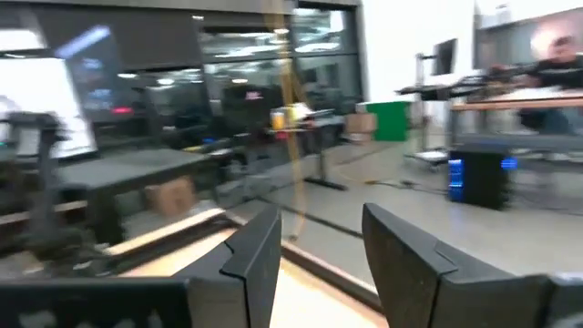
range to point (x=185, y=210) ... 3.28 meters
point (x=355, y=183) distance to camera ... 3.59 meters
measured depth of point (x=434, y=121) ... 4.36 meters
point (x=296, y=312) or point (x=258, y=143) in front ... point (x=296, y=312)
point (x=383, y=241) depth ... 0.08 meters
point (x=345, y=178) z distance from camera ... 3.82 meters
